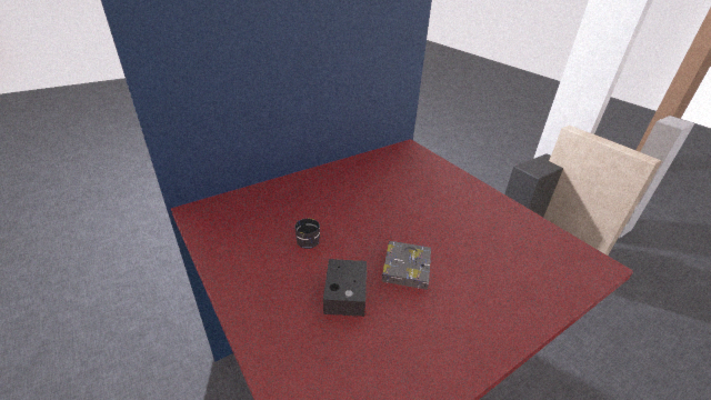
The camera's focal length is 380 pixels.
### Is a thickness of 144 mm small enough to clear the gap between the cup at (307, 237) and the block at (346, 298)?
no

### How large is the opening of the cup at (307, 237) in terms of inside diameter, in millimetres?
59 mm

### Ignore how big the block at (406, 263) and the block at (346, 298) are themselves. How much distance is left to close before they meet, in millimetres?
37 mm

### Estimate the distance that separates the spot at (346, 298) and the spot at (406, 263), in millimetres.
194 mm

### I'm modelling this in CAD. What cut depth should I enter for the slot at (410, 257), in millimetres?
6 mm

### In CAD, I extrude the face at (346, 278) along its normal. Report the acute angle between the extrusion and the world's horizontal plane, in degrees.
90°

